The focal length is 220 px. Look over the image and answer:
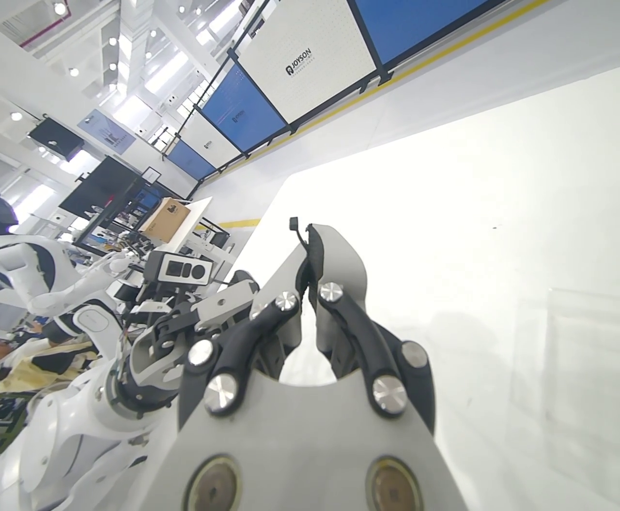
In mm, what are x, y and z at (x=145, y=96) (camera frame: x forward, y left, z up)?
(4198, 3492, 2804)

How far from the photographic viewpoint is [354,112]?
223.5 cm

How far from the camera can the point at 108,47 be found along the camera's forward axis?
3.717m

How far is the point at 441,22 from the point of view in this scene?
1.737 metres

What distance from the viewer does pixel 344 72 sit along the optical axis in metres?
2.243

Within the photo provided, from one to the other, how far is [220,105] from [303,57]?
5.183 ft

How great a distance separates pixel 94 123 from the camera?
361.6 centimetres

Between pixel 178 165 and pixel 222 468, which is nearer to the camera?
pixel 222 468

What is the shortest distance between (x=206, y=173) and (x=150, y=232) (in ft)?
12.574

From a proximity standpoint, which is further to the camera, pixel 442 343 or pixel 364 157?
pixel 364 157

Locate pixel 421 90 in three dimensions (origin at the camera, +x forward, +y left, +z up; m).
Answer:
(1.713, -0.774, 1.196)

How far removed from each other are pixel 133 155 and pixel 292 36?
380.4 cm

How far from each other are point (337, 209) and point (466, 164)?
232 millimetres

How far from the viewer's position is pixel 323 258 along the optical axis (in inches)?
4.13

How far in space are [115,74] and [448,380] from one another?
6503 millimetres

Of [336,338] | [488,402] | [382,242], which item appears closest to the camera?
[336,338]

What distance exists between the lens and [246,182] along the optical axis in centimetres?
325.7

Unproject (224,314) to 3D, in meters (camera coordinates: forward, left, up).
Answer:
(0.166, 0.077, -0.058)

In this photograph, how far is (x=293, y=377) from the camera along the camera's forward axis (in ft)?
1.013

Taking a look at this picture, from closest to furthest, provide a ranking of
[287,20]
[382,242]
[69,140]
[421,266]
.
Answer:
1. [421,266]
2. [382,242]
3. [287,20]
4. [69,140]

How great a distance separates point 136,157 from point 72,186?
1.046 m

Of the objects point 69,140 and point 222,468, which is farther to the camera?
point 69,140

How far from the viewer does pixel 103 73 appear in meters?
3.932
